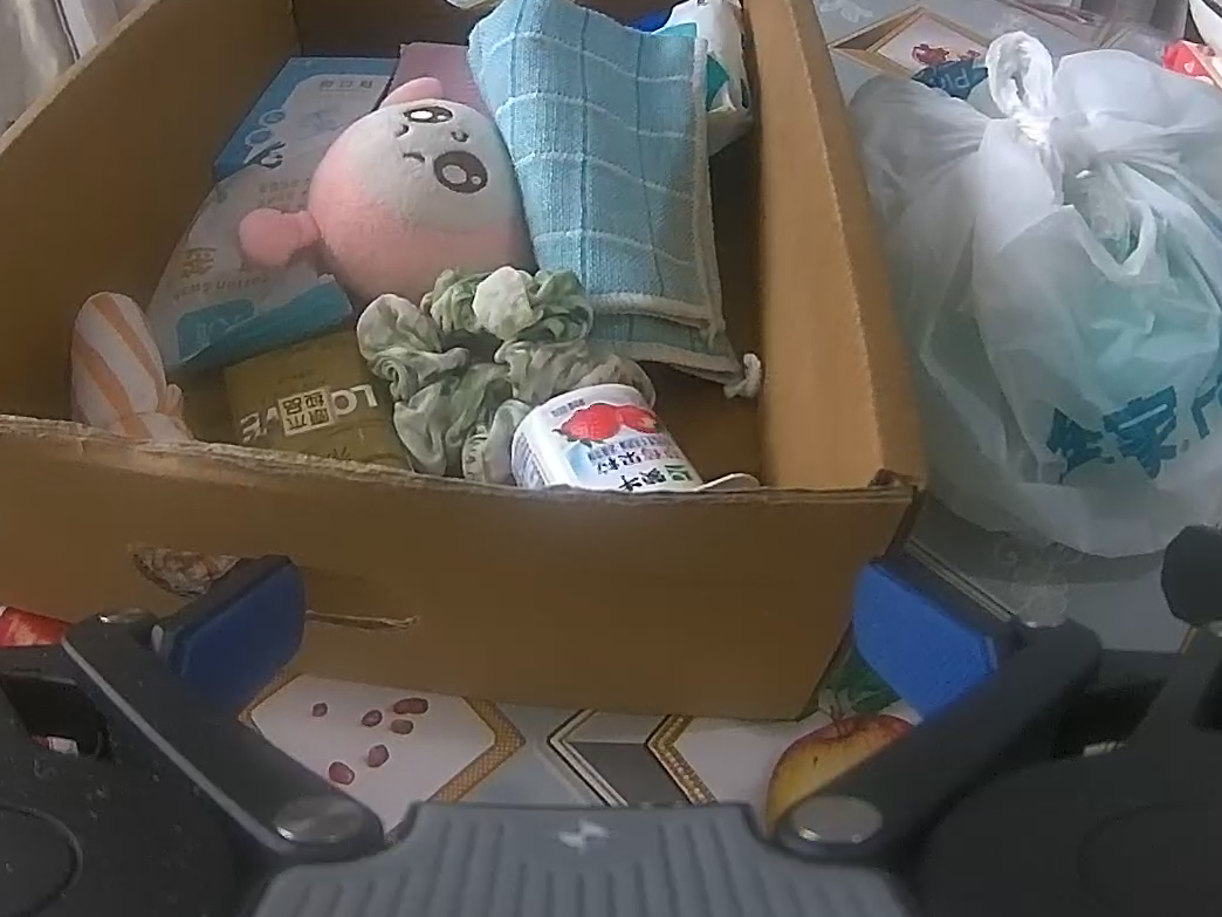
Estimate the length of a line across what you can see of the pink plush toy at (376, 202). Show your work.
Real size ≈ 10.4 cm
Opposite edges: (239, 248), (510, 159)
Size in pixels = sqrt((510 - 239)^2 + (248 - 159)^2) = 285 px
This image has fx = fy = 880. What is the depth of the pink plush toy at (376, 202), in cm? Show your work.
Depth = focal length * real size / size in pixels = 880 * 10.4 / 285 = 32.1 cm
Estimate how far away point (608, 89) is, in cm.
32.9
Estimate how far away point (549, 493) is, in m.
0.162
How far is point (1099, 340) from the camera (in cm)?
24.7
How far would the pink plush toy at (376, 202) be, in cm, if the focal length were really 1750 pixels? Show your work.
Depth = focal length * real size / size in pixels = 1750 * 10.4 / 285 = 63.9 cm
